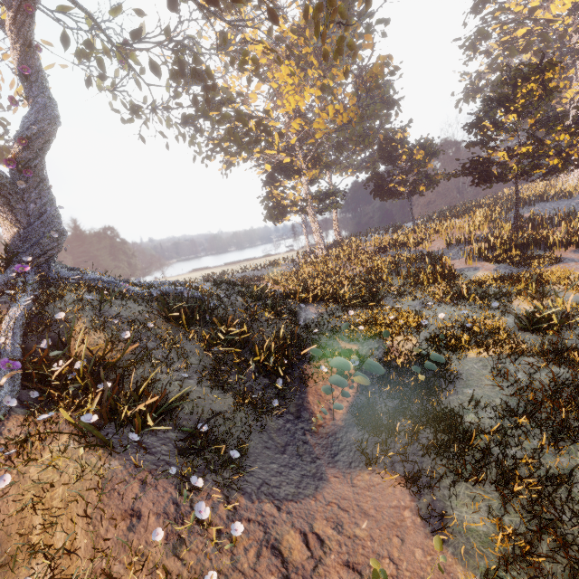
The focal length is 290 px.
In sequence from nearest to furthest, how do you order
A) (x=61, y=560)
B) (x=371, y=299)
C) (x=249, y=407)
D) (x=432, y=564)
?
(x=61, y=560), (x=432, y=564), (x=249, y=407), (x=371, y=299)

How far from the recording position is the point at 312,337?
11758 mm

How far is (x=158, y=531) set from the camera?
4.32 m

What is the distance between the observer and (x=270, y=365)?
916 cm

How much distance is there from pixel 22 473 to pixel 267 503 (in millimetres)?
4121

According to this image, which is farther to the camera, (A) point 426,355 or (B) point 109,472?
(A) point 426,355

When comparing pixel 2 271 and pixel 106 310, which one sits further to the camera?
pixel 2 271

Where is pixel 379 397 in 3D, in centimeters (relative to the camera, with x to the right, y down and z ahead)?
(265, 318, 851)

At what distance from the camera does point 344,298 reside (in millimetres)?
15719

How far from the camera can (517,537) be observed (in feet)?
16.1

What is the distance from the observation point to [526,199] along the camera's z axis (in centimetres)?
3347

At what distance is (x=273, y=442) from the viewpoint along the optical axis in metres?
7.38

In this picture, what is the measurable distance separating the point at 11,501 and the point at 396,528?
255 inches

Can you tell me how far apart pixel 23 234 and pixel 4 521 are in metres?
9.77

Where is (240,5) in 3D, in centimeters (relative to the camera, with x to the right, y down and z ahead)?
(-246, -1413, 1442)

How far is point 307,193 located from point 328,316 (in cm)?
2396

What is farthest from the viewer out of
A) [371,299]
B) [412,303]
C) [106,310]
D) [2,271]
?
[371,299]

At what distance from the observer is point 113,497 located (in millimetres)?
4695

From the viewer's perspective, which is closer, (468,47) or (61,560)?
(61,560)

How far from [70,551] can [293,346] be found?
7.00m

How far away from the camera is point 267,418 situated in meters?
7.93

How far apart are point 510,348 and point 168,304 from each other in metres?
11.6

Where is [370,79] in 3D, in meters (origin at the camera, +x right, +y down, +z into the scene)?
(7.25, -18.85, 25.94)
